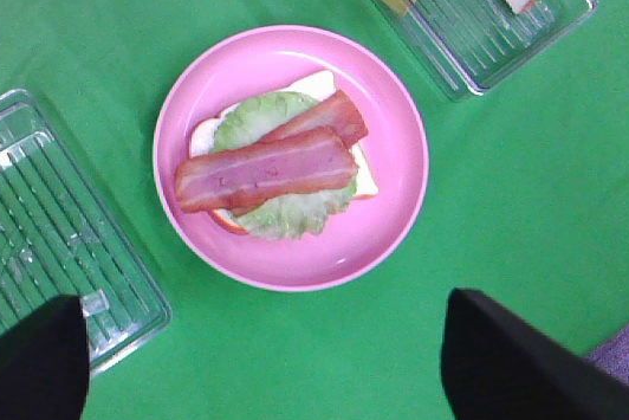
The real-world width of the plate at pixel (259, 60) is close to 21 centimeters.
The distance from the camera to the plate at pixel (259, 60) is 46 centimeters.
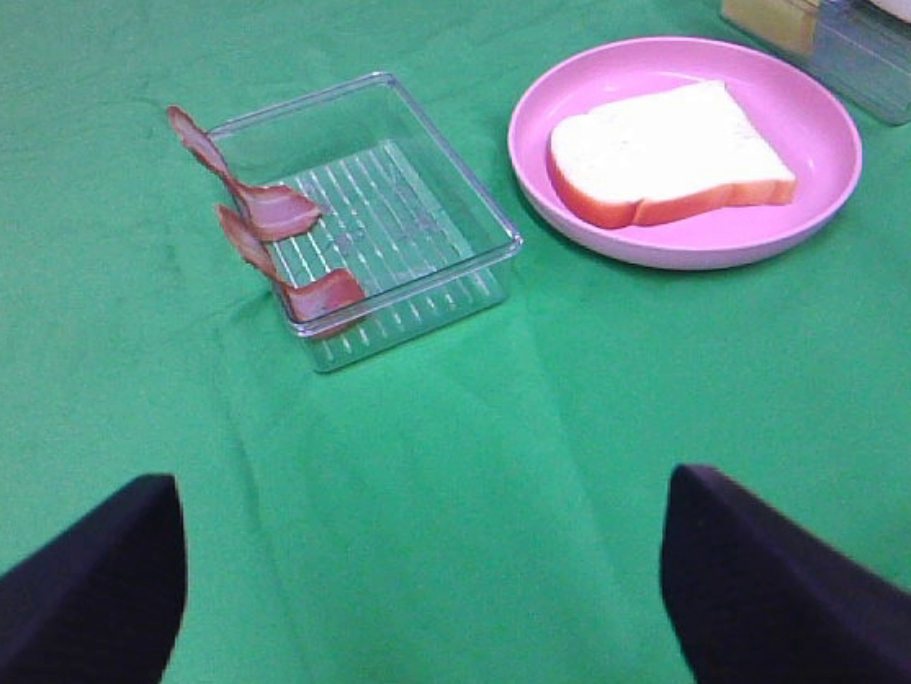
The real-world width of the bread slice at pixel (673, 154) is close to 13 centimeters.
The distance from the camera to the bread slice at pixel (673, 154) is 50 centimeters.
